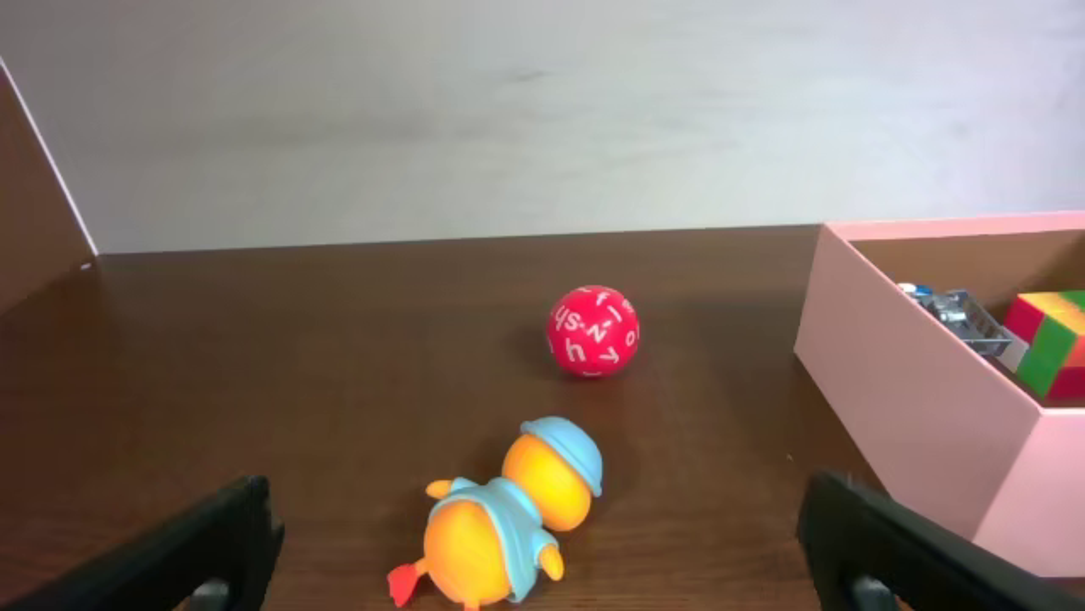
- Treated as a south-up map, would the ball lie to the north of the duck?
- no
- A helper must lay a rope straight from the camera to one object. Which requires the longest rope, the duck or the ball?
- the ball
